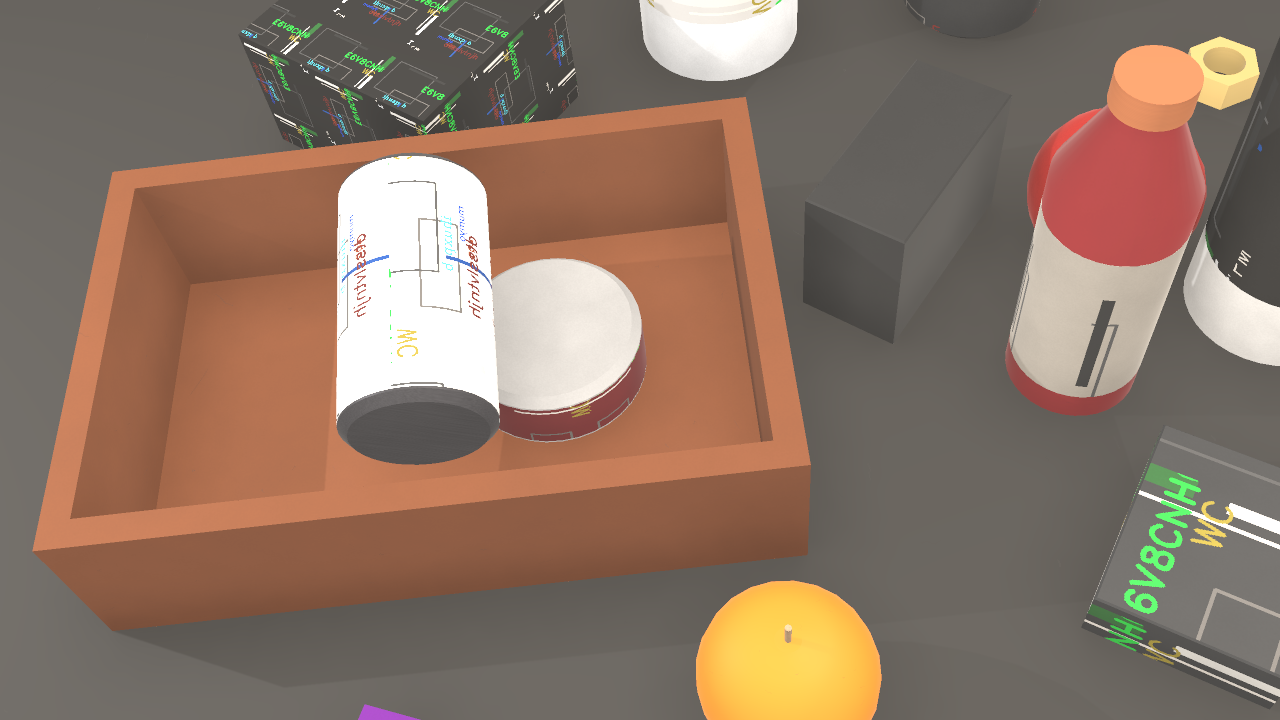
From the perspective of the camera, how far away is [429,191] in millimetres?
563

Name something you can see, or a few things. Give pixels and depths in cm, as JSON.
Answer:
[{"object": "can", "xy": [564, 349], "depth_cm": 58.9}]

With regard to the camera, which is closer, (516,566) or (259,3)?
(516,566)

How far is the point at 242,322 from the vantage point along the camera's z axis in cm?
65.9

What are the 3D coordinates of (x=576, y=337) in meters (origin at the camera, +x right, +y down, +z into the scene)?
(-0.028, -0.010, 0.592)

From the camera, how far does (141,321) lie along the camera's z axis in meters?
0.61

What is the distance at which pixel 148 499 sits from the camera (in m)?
0.59

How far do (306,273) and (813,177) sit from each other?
10.40 inches

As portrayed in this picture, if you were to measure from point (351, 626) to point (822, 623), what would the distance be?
20.7cm

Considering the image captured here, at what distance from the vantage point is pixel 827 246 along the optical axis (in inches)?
23.42

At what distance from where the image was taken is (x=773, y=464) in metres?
0.50

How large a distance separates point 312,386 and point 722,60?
11.05 inches

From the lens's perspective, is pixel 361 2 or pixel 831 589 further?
pixel 361 2

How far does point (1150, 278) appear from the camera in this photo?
513 mm

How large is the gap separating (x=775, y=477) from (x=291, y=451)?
237 millimetres

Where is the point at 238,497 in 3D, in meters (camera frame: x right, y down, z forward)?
(-0.182, 0.062, 0.601)

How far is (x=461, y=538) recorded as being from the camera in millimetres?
528
